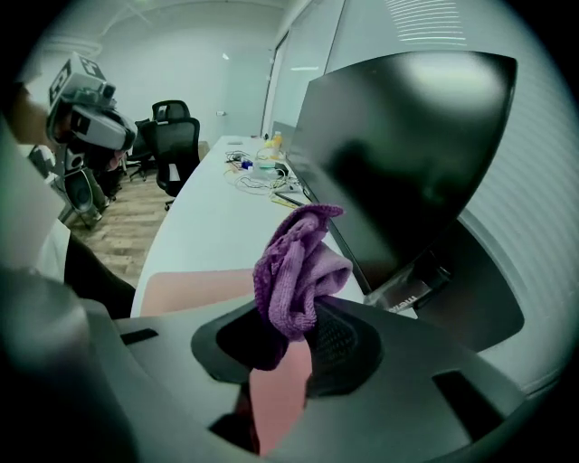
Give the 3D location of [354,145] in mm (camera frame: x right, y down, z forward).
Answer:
(116, -151, 216)

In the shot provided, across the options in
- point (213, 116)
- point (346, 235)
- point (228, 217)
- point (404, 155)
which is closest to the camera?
point (404, 155)

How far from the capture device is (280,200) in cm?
52.3

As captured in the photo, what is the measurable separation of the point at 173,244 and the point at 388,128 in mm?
504

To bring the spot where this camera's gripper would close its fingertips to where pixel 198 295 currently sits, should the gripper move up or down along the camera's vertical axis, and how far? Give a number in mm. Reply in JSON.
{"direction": "down", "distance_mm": 82}

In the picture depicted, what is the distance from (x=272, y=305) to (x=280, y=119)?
1.572 m

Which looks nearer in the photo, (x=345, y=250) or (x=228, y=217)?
(x=345, y=250)

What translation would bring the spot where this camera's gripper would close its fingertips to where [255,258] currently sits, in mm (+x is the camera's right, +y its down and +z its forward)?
(-80, 22, 214)

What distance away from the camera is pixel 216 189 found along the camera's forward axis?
1.655 feet

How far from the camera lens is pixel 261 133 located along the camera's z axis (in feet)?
7.573

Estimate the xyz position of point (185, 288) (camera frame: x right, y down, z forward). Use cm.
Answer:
(-21.4, 12.6, 22.3)

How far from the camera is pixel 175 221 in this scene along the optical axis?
0.340m

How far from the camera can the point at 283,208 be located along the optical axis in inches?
19.63

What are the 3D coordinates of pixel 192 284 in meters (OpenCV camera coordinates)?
(-0.205, 0.119, 0.234)

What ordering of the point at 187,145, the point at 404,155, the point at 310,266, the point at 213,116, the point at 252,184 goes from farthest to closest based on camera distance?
1. the point at 213,116
2. the point at 187,145
3. the point at 252,184
4. the point at 404,155
5. the point at 310,266

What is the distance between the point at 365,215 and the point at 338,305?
0.545 ft

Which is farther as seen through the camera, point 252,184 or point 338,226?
point 252,184

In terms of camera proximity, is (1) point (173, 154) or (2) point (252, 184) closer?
(2) point (252, 184)

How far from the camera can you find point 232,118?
6.615 ft

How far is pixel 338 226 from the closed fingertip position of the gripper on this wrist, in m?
0.190

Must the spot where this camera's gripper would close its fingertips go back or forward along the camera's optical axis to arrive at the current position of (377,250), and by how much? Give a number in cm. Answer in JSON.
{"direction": "forward", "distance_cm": 6.8}

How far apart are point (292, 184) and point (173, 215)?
485 mm

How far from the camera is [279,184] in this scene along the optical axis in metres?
0.593

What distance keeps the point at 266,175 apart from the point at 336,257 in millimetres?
622

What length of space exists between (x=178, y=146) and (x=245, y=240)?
1.124 meters

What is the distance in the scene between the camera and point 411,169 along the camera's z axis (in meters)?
0.126

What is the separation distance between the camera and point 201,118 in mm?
1863
